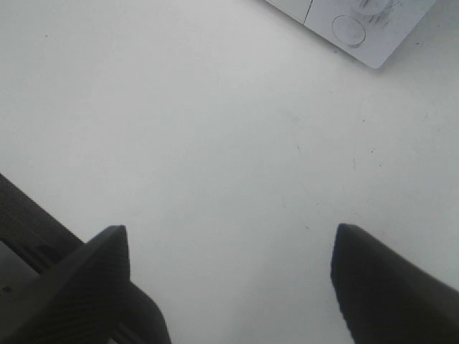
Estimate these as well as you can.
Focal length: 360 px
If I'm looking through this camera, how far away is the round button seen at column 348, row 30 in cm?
35.9 cm
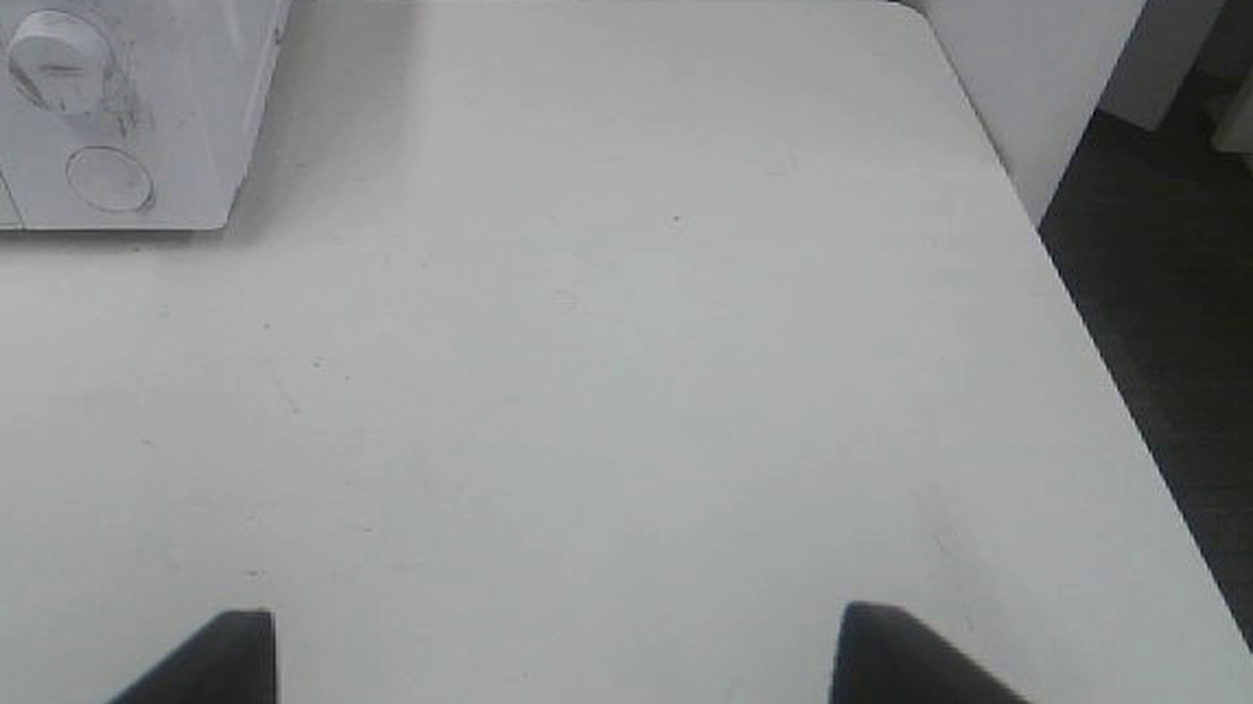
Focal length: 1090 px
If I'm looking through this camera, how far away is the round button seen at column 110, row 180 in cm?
48.9 cm
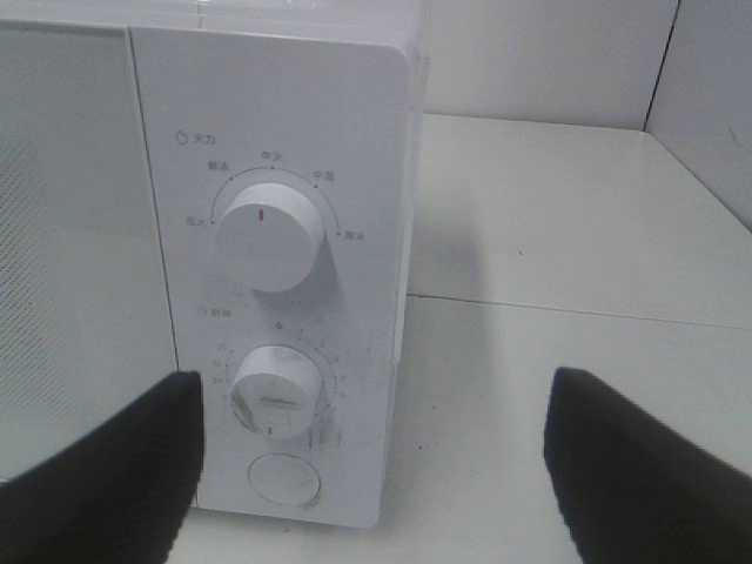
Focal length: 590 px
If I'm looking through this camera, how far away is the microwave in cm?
21.1 cm
